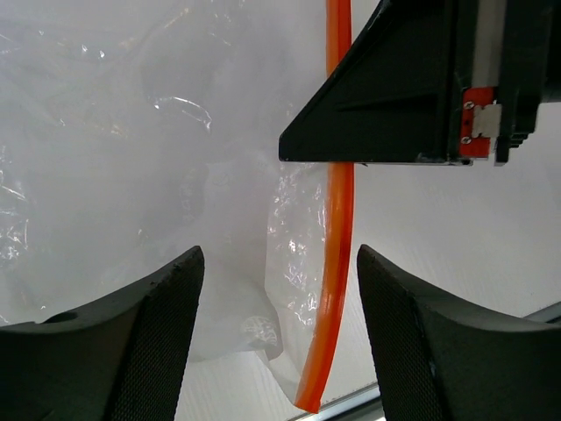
Pixel 181,173 or pixel 39,403: which one is farther away from the camera? Answer: pixel 181,173
I want to know how far pixel 364,363 is from pixel 39,403. Measure in inches. Answer: 11.4 inches
What's the distance from my viewpoint to pixel 530,267? Measure in inches. Answer: 13.1 inches
What is the depth value of pixel 529,289? Measure in inches. Answer: 13.0 inches
